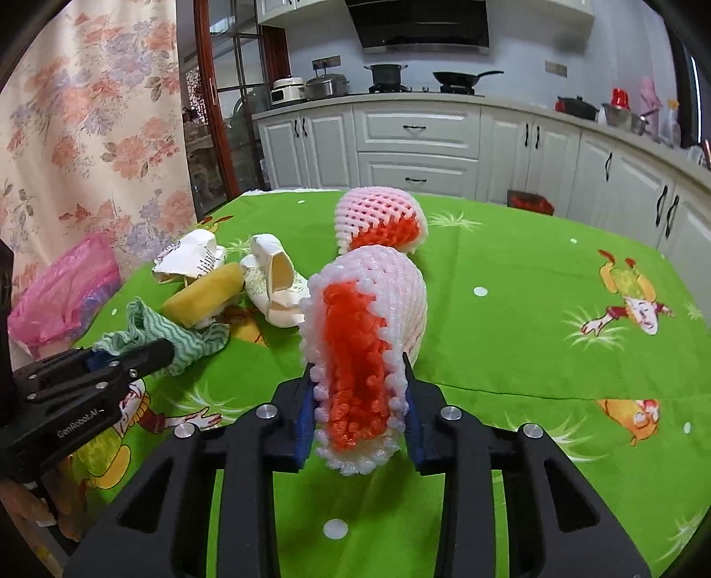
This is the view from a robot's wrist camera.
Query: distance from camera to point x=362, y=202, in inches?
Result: 9.2 inches
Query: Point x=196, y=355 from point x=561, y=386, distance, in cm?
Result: 24.8 centimeters
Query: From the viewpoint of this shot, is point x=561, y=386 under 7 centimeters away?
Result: no
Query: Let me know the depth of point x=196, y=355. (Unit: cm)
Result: 16.7 centimeters
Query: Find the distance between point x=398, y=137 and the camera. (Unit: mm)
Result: 1378 millimeters
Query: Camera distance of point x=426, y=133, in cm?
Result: 129.9 centimeters
